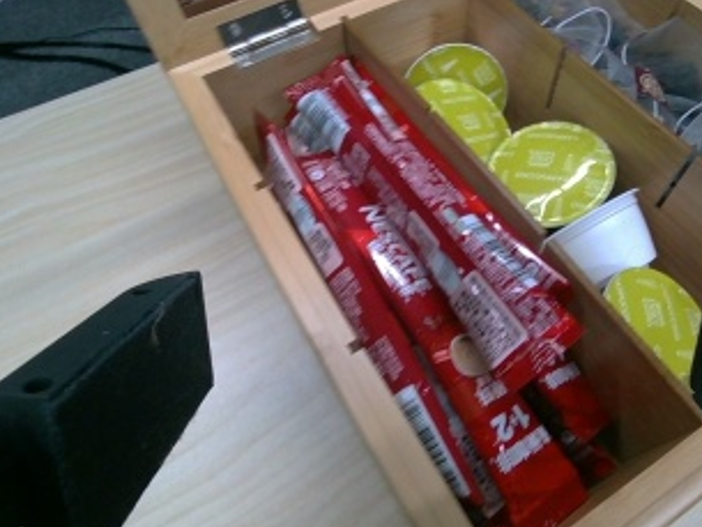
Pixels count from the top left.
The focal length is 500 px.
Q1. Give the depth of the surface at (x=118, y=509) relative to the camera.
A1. 0.069 meters or so.

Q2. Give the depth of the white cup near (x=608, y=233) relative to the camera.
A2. 0.176 meters or so.

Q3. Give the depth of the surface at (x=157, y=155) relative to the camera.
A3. 0.298 meters or so.

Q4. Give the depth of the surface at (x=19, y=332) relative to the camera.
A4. 0.249 meters or so.

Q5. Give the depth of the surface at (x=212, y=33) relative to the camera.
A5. 0.219 meters or so.

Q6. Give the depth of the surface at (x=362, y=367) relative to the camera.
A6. 0.141 meters or so.

